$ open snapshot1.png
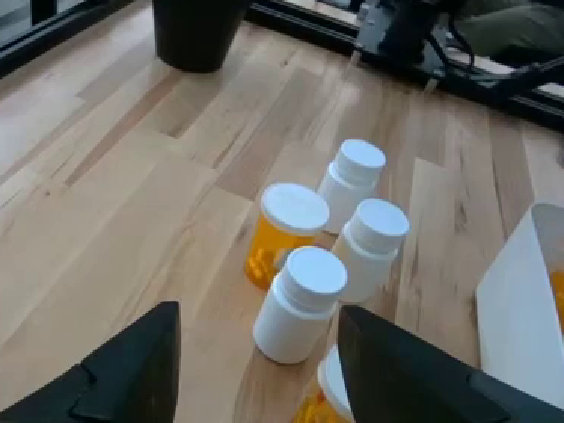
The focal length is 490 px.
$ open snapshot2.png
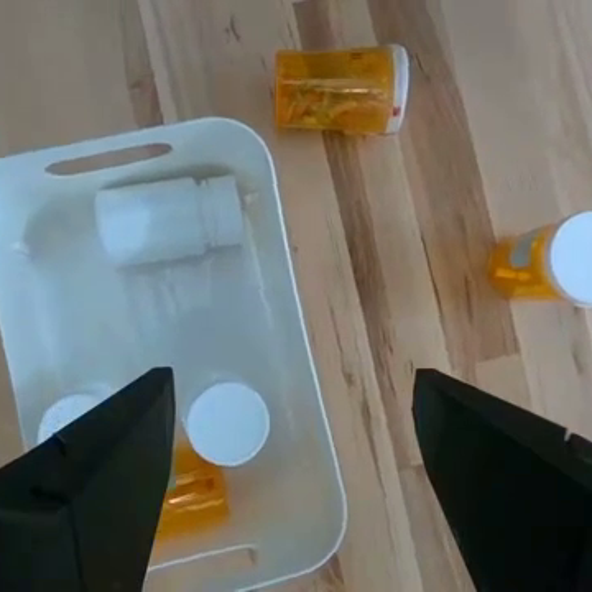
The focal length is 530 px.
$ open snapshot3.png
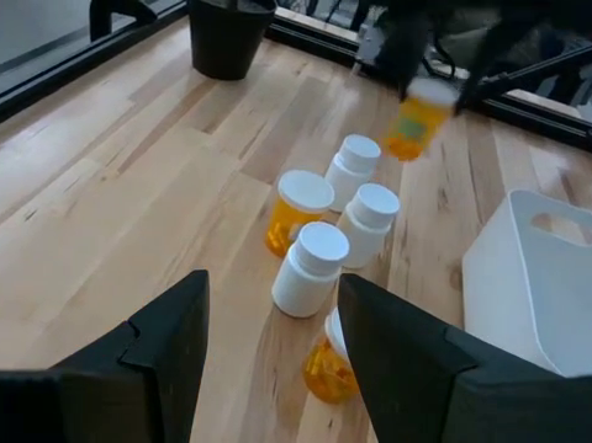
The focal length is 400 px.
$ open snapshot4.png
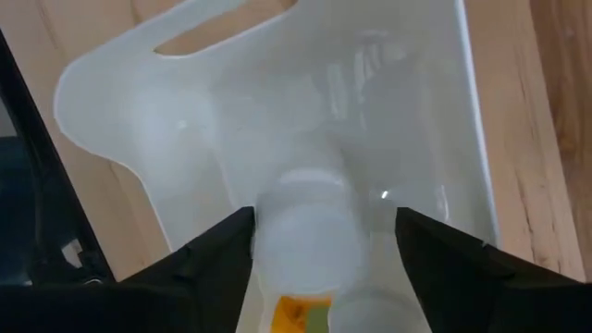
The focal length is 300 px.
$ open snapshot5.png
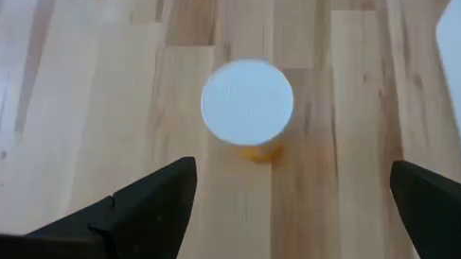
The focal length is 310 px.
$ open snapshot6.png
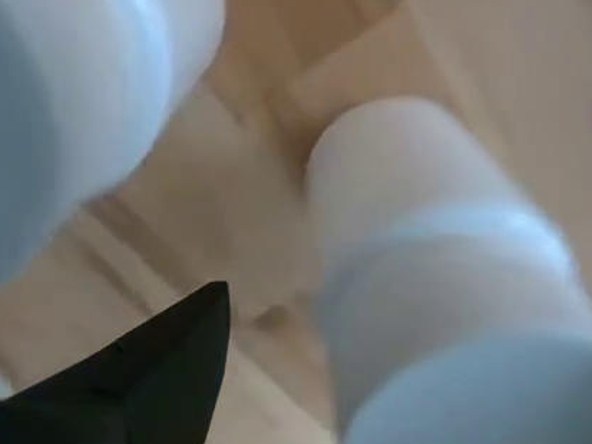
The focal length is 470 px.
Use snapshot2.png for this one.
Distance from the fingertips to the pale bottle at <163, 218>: 7.1 inches.
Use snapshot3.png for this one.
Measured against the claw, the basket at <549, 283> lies right.
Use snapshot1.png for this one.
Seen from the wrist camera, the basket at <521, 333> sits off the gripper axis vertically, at 3.9 inches down.
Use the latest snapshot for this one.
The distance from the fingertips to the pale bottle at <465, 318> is 2.2 inches.
